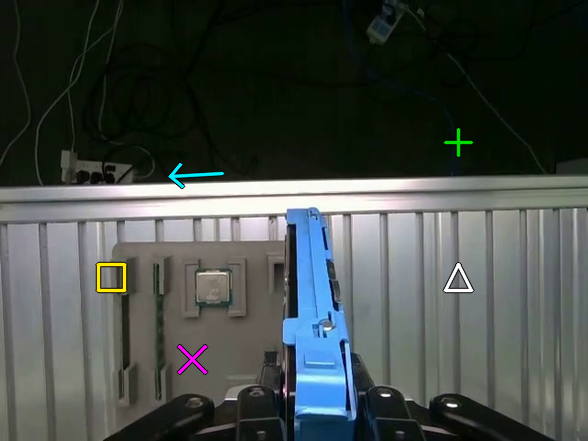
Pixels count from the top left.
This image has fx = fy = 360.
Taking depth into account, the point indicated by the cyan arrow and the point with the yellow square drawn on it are 907 mm apart.
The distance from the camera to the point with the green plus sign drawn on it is 1251 mm.
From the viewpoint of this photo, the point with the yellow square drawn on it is 352 mm away.
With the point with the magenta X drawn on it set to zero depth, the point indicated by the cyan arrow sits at 825 mm.
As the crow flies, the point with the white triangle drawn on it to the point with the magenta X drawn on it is 302 mm.
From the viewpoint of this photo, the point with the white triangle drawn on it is 401 mm away.
